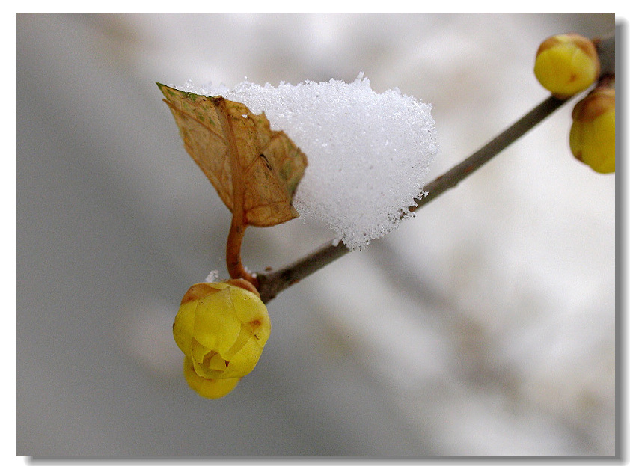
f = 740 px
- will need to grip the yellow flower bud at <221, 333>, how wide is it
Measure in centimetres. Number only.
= 1.0
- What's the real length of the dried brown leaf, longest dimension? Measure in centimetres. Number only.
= 2.2
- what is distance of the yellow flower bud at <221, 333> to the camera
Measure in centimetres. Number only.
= 8.0
